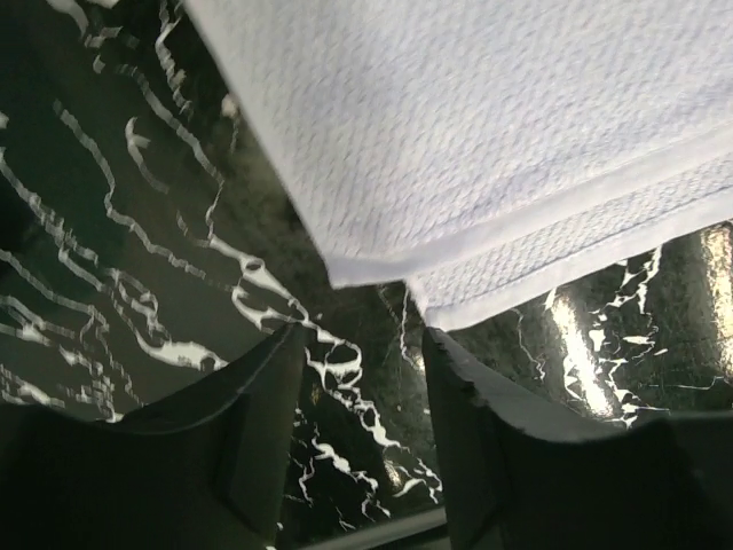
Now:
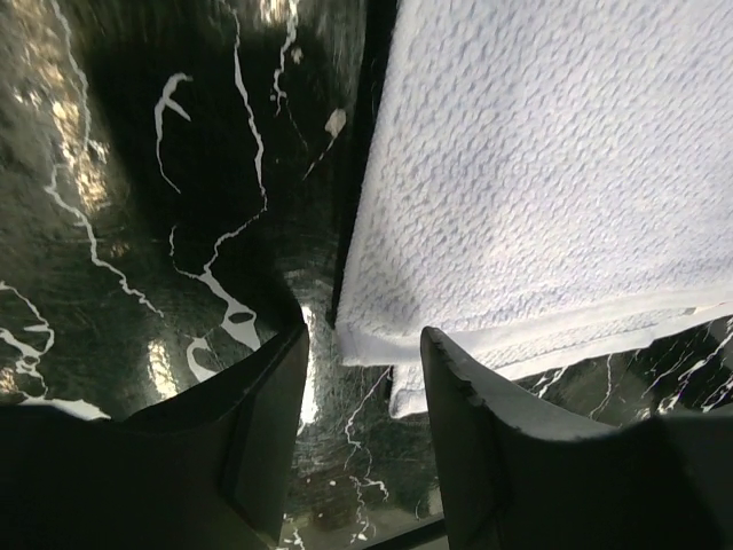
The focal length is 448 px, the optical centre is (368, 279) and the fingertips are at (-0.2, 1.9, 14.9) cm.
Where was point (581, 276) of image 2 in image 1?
[561, 142]
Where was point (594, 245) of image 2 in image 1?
[551, 103]
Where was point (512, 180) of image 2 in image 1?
[384, 82]
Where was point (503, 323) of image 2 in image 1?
[486, 218]
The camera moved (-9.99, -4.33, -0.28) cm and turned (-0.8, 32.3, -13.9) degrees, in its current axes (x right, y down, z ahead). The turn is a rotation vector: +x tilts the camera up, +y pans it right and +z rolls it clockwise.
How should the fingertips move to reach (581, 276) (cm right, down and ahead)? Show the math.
Same point in image 1: (561, 142)
Lens distortion: small
Corrected for the turn = (561, 142) rotated by (0.8, -32.3, 13.9) degrees = (325, 164)
Shift in x = 325 - 581 = -256 px
Pixels from centre = 325 - 368 = -43 px
Depth = (focal length * move right - pixels from centre * move ahead) / shift = (448 * (-9.99) - (-43) * (-0.28)) / (-256) = (-4475.52 - 12.04) / (-256) = -4487.56 / (-256) = 17.5 cm
Right of the camera = (x - centre x) * depth / focal length = (581 - 368) * 17.5 / 448 = 8.3 cm
Down from the camera = (y - centre y) * depth / focal length = (276 - 279) * 17.5 / 448 = -0.1 cm
Offset = (right, down, depth) - fingertips = (8.3, -0.1, 17.5) - (-0.2, 1.9, 14.9) = (8.5, -2.0, 2.6) cm
If I closed now, would that point be between the fingertips? no
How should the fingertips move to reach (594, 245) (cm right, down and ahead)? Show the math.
Same point in image 1: (551, 103)
Lens distortion: small
Corrected for the turn = (551, 103) rotated by (0.8, -32.3, 13.9) degrees = (326, 126)
Shift in x = 326 - 594 = -268 px
Pixels from centre = 326 - 368 = -42 px
Depth = (focal length * move right - pixels from centre * move ahead) / shift = (448 * (-9.99) - (-42) * (-0.28)) / (-268) = (-4475.52 - 11.76) / (-268) = -4487.28 / (-268) = 16.7 cm
Right of the camera = (x - centre x) * depth / focal length = (594 - 368) * 16.7 / 448 = 8.4 cm
Down from the camera = (y - centre y) * depth / focal length = (245 - 279) * 16.7 / 448 = -1.3 cm
Offset = (right, down, depth) - fingertips = (8.4, -1.3, 16.7) - (-0.2, 1.9, 14.9) = (8.6, -3.2, 1.8) cm
If I closed now, would that point be between the fingertips? no
